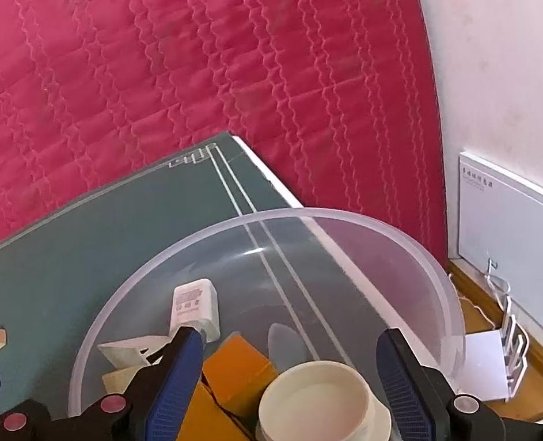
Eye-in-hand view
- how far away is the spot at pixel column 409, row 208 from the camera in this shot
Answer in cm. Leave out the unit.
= 86.4
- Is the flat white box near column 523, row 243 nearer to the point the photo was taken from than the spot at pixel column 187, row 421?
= No
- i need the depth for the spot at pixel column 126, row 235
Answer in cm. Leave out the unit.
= 39.7
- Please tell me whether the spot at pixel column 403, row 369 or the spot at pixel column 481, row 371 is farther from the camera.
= spot at pixel column 481, row 371
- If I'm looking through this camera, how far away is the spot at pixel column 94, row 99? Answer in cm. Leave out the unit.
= 56.3
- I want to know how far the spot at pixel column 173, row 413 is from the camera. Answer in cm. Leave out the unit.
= 8.3
